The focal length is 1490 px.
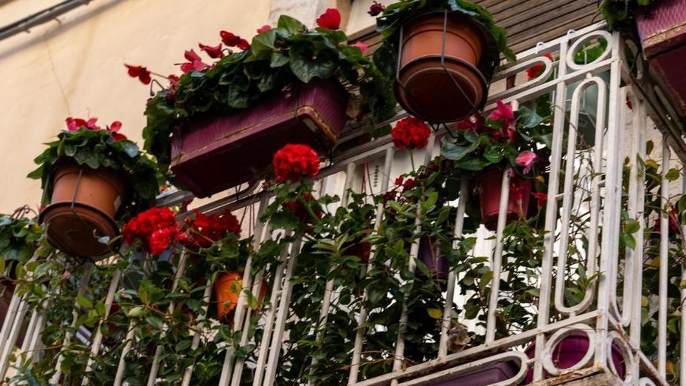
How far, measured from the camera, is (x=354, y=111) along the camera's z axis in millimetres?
4778

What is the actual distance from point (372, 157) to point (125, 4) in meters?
3.26

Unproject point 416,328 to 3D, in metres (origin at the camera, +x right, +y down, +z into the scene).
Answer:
(0.21, 0.38, 4.15)

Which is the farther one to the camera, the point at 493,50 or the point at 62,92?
the point at 62,92

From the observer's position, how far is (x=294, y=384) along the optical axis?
4411 mm

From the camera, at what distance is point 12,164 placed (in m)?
7.29

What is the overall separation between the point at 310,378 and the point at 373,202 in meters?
0.77

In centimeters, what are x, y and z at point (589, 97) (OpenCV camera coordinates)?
(75, -29, 452)

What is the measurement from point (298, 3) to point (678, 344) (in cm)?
301

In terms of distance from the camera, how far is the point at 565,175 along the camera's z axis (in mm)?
4053

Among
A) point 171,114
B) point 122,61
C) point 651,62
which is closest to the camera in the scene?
point 651,62

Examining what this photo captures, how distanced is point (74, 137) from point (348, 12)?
6.33 ft

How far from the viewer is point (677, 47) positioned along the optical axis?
4.13 m

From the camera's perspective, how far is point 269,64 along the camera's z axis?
15.7ft

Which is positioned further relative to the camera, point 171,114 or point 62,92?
point 62,92

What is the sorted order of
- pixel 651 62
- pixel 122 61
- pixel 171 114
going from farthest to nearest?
pixel 122 61, pixel 171 114, pixel 651 62

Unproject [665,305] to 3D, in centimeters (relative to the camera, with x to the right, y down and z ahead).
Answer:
(86, 30, 398)

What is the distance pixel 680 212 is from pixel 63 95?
13.3 feet

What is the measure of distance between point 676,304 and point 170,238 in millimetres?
1599

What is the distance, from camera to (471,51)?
4398 mm

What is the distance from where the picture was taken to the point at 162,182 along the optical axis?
209 inches

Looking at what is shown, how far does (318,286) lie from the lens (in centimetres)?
442

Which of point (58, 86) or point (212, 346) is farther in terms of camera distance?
point (58, 86)
